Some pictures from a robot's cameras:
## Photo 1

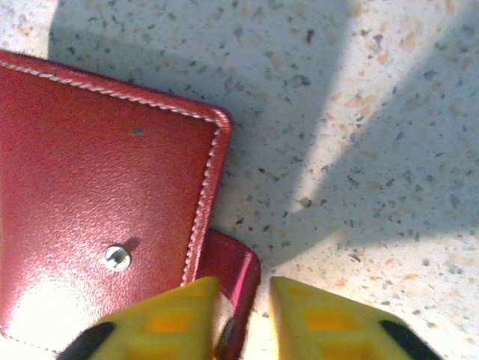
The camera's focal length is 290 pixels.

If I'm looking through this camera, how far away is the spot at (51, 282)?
about 10.0 cm

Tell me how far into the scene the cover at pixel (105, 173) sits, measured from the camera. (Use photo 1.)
about 8.4 cm

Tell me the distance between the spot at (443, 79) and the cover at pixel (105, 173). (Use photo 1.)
about 9.6 cm

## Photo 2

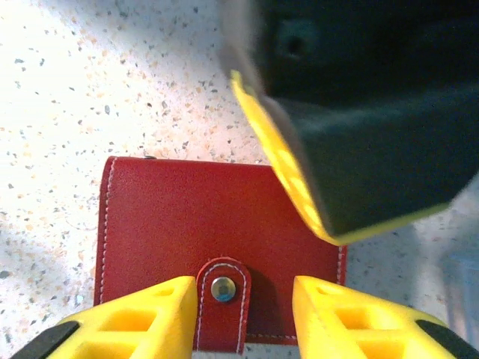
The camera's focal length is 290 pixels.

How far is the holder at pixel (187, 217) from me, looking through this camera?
about 12.0 cm

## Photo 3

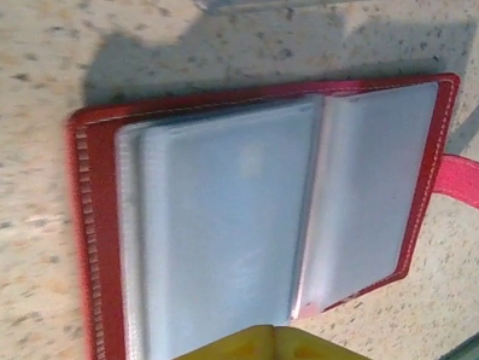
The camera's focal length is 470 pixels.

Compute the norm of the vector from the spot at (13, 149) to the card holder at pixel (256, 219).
about 7.1 cm

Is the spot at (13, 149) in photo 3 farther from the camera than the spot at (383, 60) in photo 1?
yes

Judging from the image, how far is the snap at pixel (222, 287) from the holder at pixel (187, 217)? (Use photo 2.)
about 3.1 cm

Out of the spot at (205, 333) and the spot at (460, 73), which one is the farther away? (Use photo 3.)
the spot at (460, 73)

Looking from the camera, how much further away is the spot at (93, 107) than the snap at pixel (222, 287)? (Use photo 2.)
about 2.5 cm

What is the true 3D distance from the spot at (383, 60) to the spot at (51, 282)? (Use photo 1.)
about 12.6 cm

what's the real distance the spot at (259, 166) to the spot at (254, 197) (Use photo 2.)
about 1.5 cm

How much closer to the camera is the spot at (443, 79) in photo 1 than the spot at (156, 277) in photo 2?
4.2 cm

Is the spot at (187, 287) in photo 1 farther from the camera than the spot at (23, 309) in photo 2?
no

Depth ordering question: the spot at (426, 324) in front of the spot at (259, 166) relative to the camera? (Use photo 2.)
yes

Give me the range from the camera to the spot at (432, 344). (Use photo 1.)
about 9.8 cm

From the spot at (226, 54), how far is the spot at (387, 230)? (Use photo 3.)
about 11.5 cm

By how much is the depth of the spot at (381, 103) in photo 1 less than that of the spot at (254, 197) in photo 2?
4.2 cm

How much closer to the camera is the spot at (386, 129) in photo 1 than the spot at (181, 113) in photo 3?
4.3 cm

